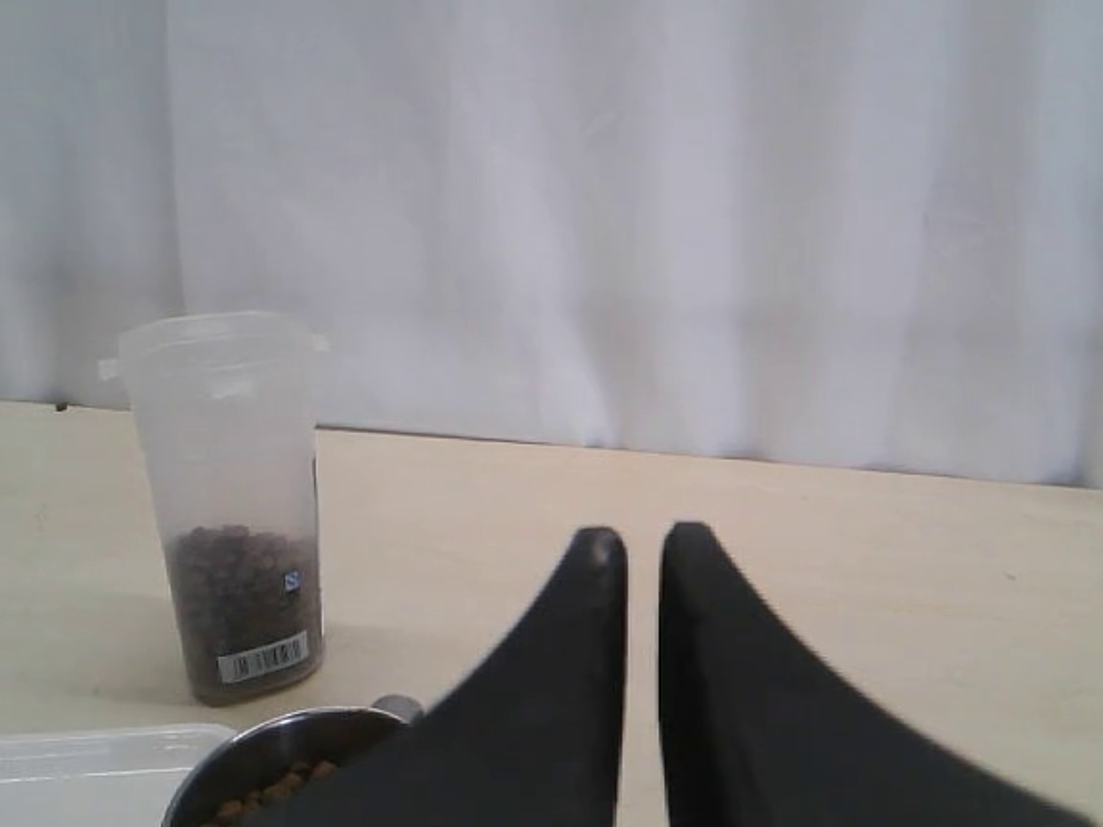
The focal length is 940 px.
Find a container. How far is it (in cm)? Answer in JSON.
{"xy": [219, 385], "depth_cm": 37.3}
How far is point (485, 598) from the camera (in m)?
0.522
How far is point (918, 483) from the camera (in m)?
0.672
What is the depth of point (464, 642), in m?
0.486
